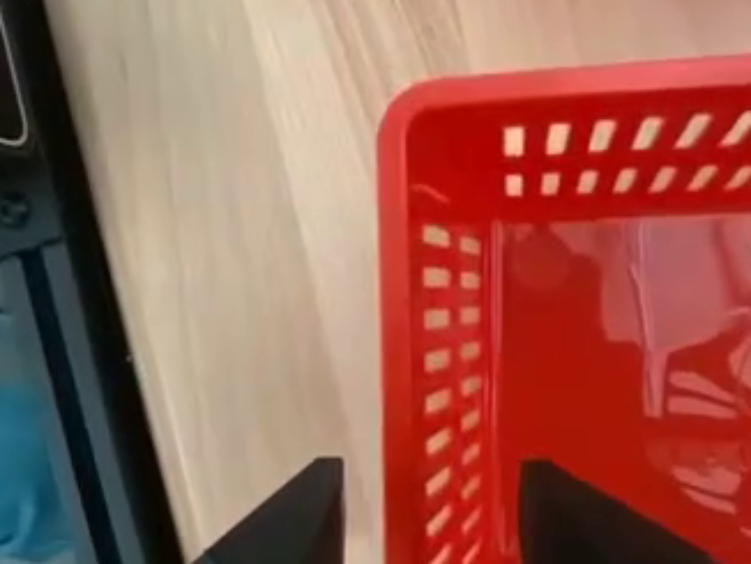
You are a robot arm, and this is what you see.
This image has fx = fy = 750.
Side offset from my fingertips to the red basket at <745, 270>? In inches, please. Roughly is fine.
Right 3in
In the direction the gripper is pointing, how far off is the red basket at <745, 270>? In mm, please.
59mm
